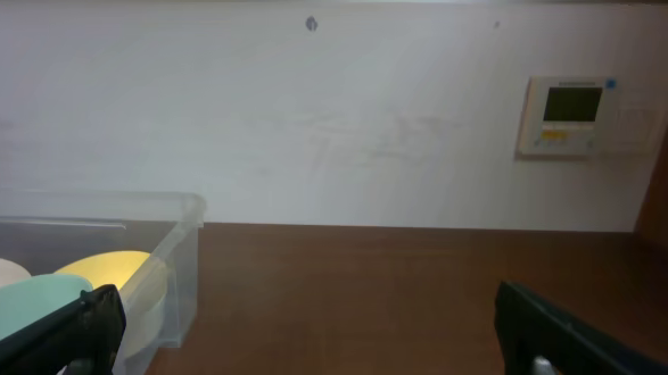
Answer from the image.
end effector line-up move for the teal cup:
Left: 200 mm and down: 122 mm.
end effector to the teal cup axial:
120 mm.
